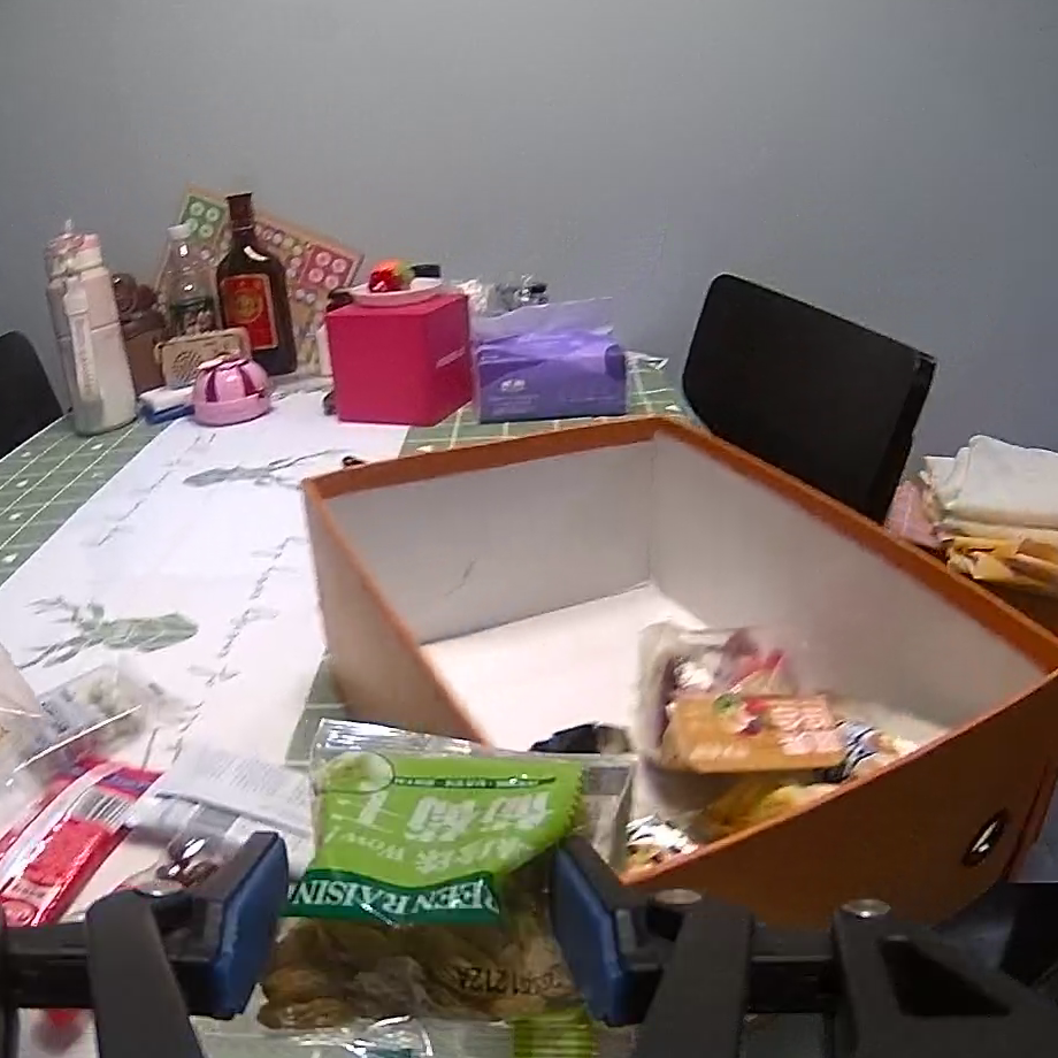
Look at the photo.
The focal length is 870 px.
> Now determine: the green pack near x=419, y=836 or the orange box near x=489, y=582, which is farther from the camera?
the orange box
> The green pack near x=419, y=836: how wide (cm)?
3.8 centimetres
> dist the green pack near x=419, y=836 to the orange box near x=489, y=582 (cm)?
36.6 centimetres
